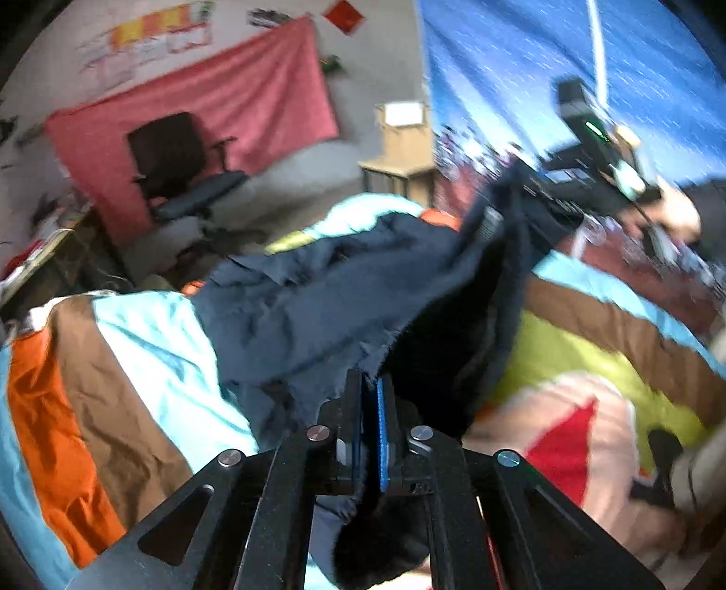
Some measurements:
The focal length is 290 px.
the point at (300,192) camera range - 2.09 meters
the point at (332,439) observed depth - 0.08 meters
depth of the point at (249,393) - 0.34 meters
closer to camera (the point at (605,253) vs the point at (587,295)) - the point at (587,295)
the point at (167,476) camera depth - 0.26 meters
